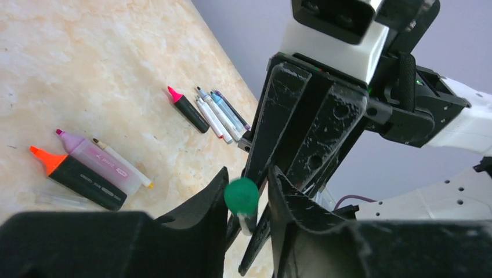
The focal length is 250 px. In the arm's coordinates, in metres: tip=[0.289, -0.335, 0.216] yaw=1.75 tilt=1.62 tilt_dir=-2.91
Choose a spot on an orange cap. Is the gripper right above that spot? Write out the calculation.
Orange cap: at (51, 160)
Spot straight below the gripper: (102, 253)
Error right in the image ≈ -0.083 m
Error up in the image ≈ 0.060 m
Image right, in the arm's axes = (cos(yaw), sin(yaw)) = (cos(1.75), sin(1.75)) = (-0.178, 0.984)
Image up, in the arm's axes = (-sin(yaw), cos(yaw)) = (-0.984, -0.178)
Move = error right · image right + error up · image up = -0.083 · (-0.178, 0.984) + 0.060 · (-0.984, -0.178) = (-0.044, -0.092) m
Goal = tip + move = (0.289, -0.335) + (-0.044, -0.092) = (0.245, -0.427) m
Length of the move = √((-0.044)² + (-0.092)²) = 0.102 m
Lined up (within 0.02 m)? 0.102 ≥ 0.02, so no
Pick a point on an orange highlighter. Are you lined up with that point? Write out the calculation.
Orange highlighter: at (67, 171)
Spot straight below the gripper: (102, 253)
Error right in the image ≈ -0.066 m
Error up in the image ≈ 0.055 m
Image right, in the arm's axes = (cos(yaw), sin(yaw)) = (cos(1.75), sin(1.75)) = (-0.178, 0.984)
Image up, in the arm's axes = (-sin(yaw), cos(yaw)) = (-0.984, -0.178)
Move = error right · image right + error up · image up = -0.066 · (-0.178, 0.984) + 0.055 · (-0.984, -0.178) = (-0.042, -0.075) m
Goal = tip + move = (0.289, -0.335) + (-0.042, -0.075) = (0.247, -0.410) m
Length of the move = √((-0.042)² + (-0.075)²) = 0.086 m
Lined up (within 0.02 m)? 0.086 ≥ 0.02, so no
